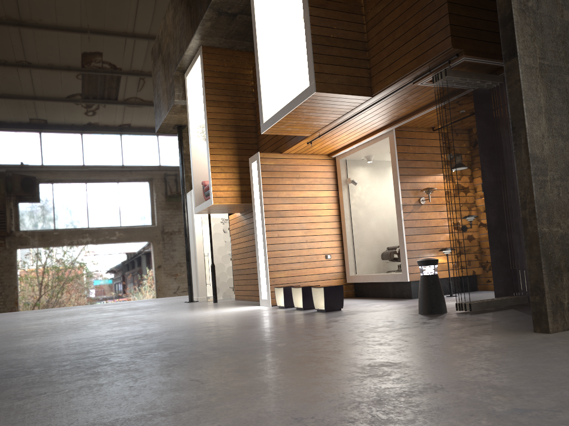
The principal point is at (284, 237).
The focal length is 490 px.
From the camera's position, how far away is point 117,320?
30.1ft

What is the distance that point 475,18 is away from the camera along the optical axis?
5.85 meters

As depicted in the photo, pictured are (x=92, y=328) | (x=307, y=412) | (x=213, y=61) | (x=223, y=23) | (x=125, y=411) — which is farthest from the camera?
(x=213, y=61)

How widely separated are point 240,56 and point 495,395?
402 inches

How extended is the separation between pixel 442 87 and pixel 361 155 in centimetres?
401

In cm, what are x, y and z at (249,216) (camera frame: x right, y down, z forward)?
(-85, -52, 1185)

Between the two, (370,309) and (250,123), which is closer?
(370,309)

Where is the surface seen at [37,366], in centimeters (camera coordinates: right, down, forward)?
(-224, 117, 446)

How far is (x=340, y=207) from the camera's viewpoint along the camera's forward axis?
1040 centimetres

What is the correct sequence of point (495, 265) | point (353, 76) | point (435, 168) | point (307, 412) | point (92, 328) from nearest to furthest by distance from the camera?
point (307, 412)
point (495, 265)
point (353, 76)
point (92, 328)
point (435, 168)

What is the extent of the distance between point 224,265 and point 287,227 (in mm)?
4532

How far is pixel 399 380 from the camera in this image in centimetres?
285

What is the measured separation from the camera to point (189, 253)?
45.9 feet

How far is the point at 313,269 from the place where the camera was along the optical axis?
1007 centimetres

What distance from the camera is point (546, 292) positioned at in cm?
402

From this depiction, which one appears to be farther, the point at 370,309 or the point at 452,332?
the point at 370,309

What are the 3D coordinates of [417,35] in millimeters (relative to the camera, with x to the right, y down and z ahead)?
(1660, -2521, 6138)

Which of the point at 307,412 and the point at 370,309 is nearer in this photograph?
the point at 307,412

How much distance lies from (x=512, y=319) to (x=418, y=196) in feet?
13.3

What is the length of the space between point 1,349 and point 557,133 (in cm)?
646

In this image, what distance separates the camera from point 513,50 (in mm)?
4181

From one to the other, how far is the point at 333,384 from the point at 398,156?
6474mm

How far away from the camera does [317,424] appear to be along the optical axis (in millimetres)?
2162
